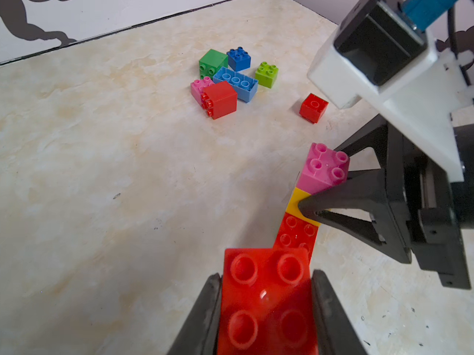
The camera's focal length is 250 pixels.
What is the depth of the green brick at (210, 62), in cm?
38.3
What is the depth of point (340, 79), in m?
0.121
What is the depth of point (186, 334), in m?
0.065
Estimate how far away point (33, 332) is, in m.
0.193
